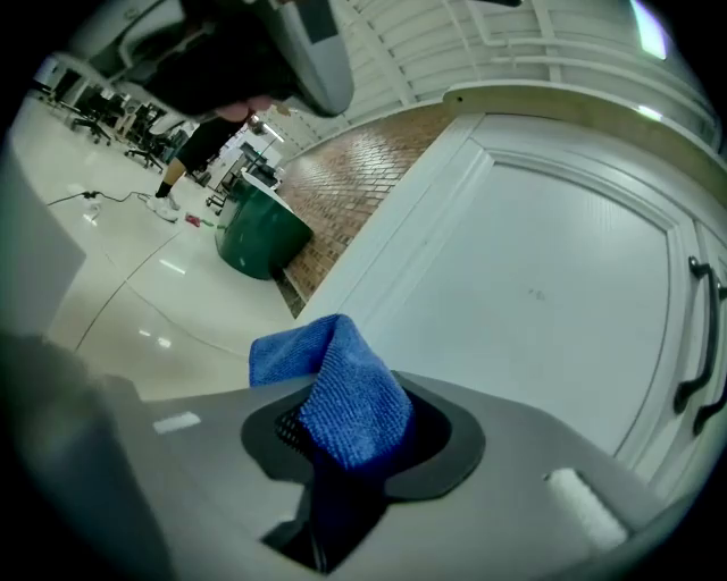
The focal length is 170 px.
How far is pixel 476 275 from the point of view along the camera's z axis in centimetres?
11.2

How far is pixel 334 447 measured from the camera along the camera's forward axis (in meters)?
0.049

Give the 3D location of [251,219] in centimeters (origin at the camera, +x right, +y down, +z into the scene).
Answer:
(-70.2, -43.4, 90.5)

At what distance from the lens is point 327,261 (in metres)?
1.040

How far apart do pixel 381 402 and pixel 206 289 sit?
889 mm

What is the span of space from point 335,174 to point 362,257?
76.13 inches

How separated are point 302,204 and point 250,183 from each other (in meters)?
0.958

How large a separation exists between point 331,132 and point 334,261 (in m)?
3.923

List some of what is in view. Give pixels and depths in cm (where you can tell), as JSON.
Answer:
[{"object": "door panel", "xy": [535, 296]}, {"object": "cloth", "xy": [340, 393], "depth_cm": 6.4}]

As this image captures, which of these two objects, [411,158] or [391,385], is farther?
[411,158]

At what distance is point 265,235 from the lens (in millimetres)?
968

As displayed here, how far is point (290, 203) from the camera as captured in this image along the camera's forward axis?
7.047ft

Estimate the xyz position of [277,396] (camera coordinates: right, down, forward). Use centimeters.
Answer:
(-3.7, 4.6, 6.2)

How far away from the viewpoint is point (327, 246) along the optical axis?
1.108 meters

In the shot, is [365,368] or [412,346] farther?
[412,346]

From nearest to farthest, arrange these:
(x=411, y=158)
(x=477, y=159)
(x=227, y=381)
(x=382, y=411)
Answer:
(x=382, y=411) → (x=477, y=159) → (x=227, y=381) → (x=411, y=158)

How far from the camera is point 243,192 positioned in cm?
93.2

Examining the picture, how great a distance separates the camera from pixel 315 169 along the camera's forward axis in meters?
2.240
